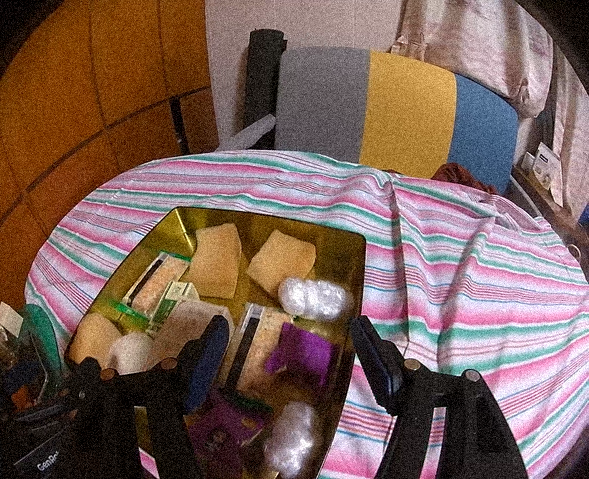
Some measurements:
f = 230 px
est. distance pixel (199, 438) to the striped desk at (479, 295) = 36.5 centimetres
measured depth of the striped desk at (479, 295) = 23.5 centimetres
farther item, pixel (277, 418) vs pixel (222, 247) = Pixel (222, 247)
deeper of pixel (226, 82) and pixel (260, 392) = Pixel (226, 82)
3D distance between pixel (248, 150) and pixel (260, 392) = 47.6 centimetres
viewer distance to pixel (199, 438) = 11.5 centimetres
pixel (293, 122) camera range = 83.9 centimetres
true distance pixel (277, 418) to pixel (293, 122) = 98.5 centimetres
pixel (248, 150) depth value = 47.1 centimetres
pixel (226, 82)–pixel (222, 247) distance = 127.9 centimetres
